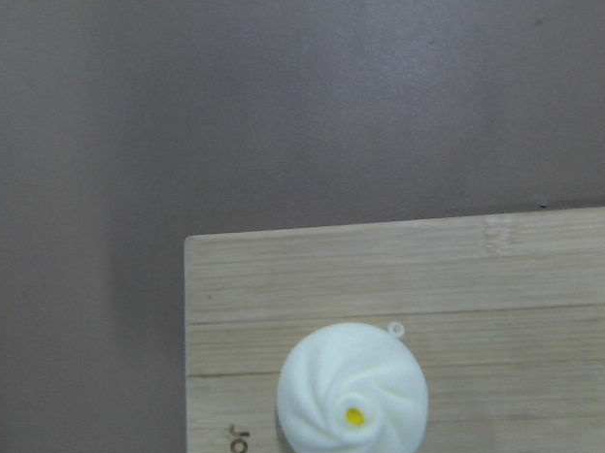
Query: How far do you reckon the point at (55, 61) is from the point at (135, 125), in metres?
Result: 0.06 m
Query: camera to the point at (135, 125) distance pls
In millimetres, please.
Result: 243 mm
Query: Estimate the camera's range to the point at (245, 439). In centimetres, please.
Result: 20 cm
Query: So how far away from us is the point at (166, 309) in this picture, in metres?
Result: 0.23 m
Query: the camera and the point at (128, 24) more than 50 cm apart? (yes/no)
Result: No
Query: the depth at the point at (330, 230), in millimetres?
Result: 208 mm
